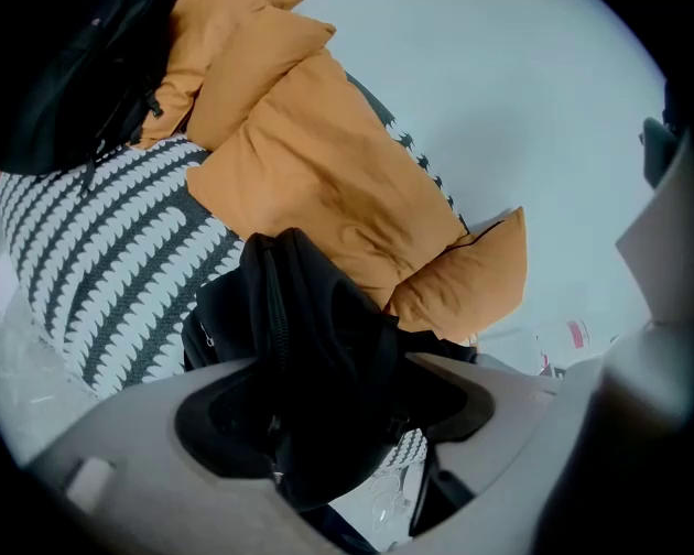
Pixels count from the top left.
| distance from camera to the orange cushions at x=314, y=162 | 23.3 centimetres |
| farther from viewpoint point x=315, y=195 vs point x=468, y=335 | point x=468, y=335 |
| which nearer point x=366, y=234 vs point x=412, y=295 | point x=366, y=234 |
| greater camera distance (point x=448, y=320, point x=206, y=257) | point x=448, y=320 |
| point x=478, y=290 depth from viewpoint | 41.8 centimetres |
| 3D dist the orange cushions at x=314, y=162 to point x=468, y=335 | 70.9 centimetres |
